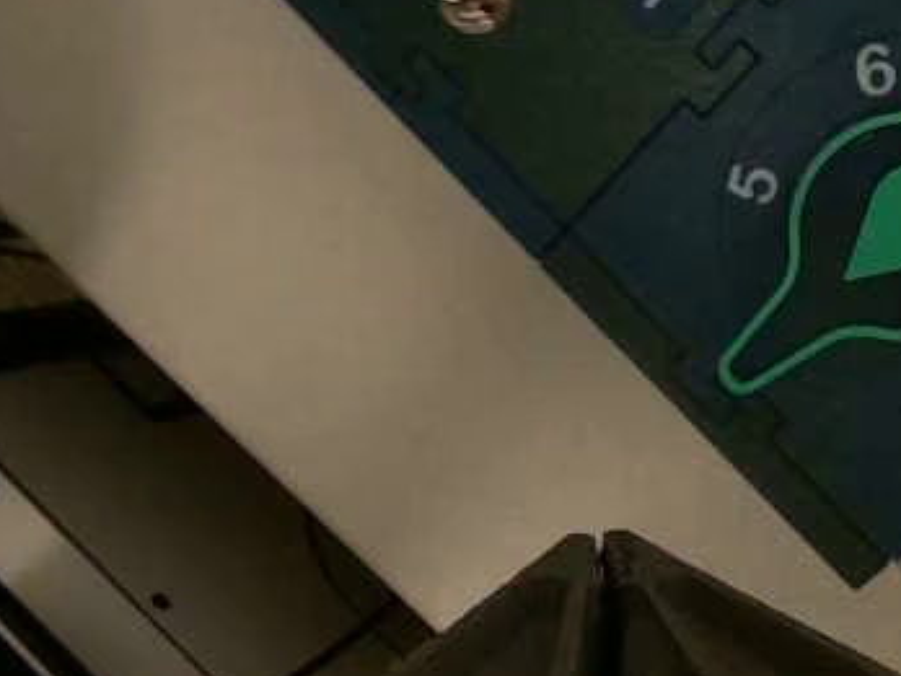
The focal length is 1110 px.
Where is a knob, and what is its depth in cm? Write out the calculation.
Pixel: (899, 236)
Endpoints: (831, 141), (887, 340)
Apparent size = sqrt((887 - 831)**2 + (340 - 141)**2) = 207 px
True size ~ 3.9 cm
Distance = focal length * true size / apparent size = 1110 * 3.9 / 207 = 20.9 cm
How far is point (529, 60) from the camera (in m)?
0.239
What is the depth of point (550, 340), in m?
0.339
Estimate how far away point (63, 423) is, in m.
0.560
